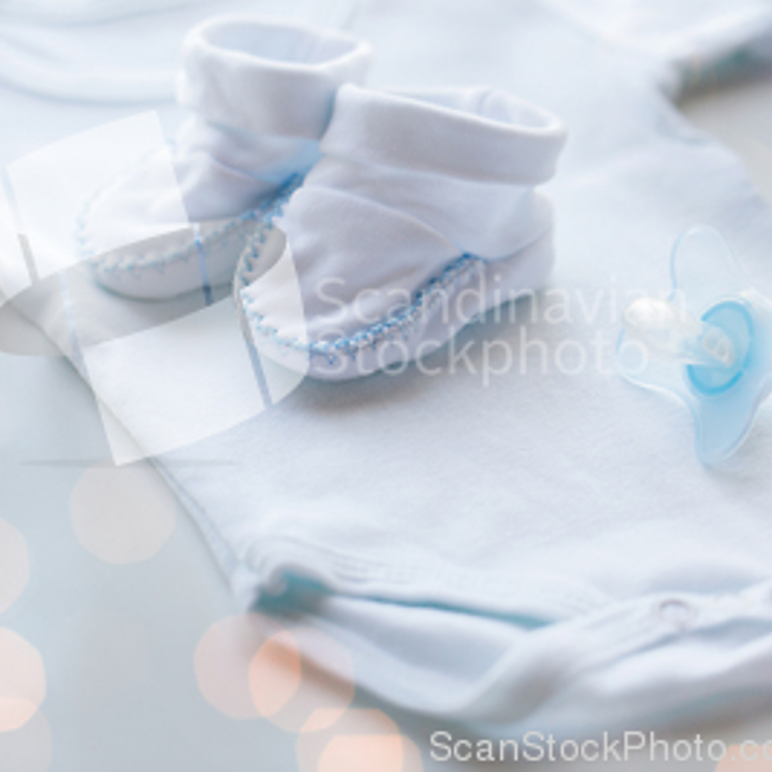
Q1. Tell me the distance from the viewpoint to the blue pacifier at (709, 342).
A1. around 33.3 centimetres

Q2. How far into the scene is the folded baby garment at (478, 438), counting from the camera?
A2. around 33.9 centimetres

Q3. How far from the camera would you say the pair of baby booties at (333, 198) is?
A3. around 35.2 centimetres

Q4. Point (657, 507): less than 10 centimetres from camera?
A4. no

Q5. Quick one: depth of point (432, 328)?
A5. around 35.3 centimetres

Q6. distance from the pair of baby booties at (333, 198) to the folded baby garment at (478, 438)?
A6. around 6.0 centimetres

